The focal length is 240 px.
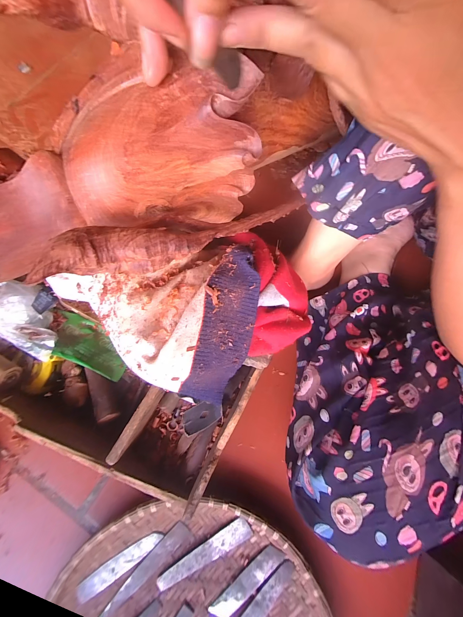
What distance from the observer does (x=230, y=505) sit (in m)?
0.294

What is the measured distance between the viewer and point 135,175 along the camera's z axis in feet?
0.463

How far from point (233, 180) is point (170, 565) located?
42.9cm

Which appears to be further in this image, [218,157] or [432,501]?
[432,501]

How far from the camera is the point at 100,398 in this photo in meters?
0.288

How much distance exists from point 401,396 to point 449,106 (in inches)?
9.25

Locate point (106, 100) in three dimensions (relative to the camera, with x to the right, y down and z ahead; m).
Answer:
(-0.071, -0.118, 0.137)

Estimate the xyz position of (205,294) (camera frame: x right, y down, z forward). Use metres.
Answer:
(-0.023, -0.013, 0.214)

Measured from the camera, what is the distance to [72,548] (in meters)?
0.286

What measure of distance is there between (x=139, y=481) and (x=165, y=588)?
14.7 centimetres

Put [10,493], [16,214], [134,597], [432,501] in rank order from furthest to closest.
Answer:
[10,493], [134,597], [432,501], [16,214]

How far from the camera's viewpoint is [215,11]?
104 mm

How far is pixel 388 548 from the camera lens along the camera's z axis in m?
0.199

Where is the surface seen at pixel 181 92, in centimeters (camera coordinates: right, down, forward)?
(-2.9, -12.4, 13.8)

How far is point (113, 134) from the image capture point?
0.131 metres

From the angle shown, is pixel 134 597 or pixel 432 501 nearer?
pixel 432 501

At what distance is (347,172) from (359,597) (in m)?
0.461

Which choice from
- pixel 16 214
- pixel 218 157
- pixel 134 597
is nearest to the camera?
pixel 16 214

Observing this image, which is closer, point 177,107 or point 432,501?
point 177,107

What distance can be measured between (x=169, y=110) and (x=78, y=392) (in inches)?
11.99

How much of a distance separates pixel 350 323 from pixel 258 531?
28.2cm

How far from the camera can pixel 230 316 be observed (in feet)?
0.720

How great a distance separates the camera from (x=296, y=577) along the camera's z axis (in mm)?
278
